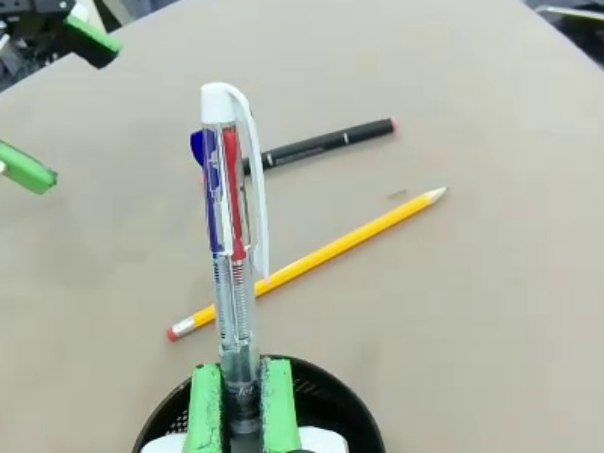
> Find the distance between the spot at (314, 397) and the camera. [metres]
Roughly 0.163 metres
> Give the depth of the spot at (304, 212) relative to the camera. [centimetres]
Roughly 33.3 centimetres
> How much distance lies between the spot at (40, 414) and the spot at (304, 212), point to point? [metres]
Roughly 0.203 metres
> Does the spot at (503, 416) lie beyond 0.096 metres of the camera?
Yes
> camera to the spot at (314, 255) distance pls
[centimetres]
Roughly 30.5 centimetres
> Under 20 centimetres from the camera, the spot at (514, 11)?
No
